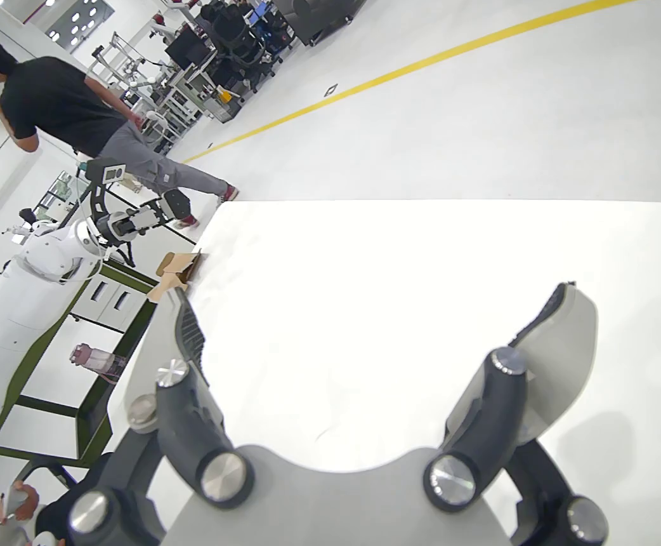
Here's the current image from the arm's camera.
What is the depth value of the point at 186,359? Approximately 3.5 in
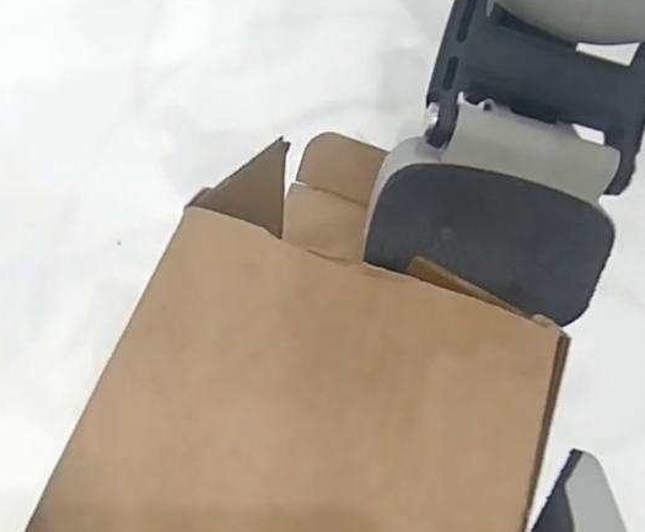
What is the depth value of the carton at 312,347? Approximately 4.3 in
